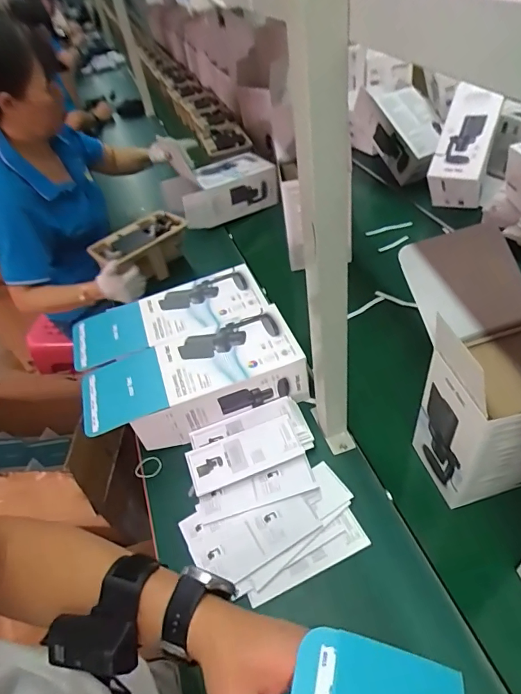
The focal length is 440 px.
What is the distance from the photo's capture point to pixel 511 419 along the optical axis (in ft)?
1.56

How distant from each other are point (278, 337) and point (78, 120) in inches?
73.23

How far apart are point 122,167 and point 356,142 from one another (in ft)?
2.67

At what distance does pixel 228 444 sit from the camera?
2.386 ft

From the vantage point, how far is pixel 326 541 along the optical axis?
62.3 cm

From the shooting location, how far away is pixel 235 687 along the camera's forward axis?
0.918ft

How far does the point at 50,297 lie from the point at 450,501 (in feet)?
3.18

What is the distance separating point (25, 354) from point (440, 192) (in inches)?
76.60

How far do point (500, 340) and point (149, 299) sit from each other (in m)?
0.64

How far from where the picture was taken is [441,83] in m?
1.16

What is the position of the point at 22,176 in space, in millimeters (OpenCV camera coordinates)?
(-558, -400, 1031)

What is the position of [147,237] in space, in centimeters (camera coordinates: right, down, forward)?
(-28.4, -27.5, 110.2)

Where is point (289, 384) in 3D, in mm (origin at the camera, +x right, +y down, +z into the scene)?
(51, 65, 761)

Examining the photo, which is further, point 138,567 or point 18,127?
point 18,127

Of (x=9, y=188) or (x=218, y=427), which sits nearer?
(x=218, y=427)

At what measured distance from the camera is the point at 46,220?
109.2 cm

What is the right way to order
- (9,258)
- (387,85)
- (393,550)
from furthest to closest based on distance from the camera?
(387,85) → (9,258) → (393,550)

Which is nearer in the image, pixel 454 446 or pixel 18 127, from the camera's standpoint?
pixel 454 446

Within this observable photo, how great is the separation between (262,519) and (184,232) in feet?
2.44

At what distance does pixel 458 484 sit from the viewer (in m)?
0.59

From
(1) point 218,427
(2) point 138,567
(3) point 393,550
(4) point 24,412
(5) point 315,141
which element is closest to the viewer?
(2) point 138,567

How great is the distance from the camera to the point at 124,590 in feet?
1.13

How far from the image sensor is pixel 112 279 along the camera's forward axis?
1024 mm
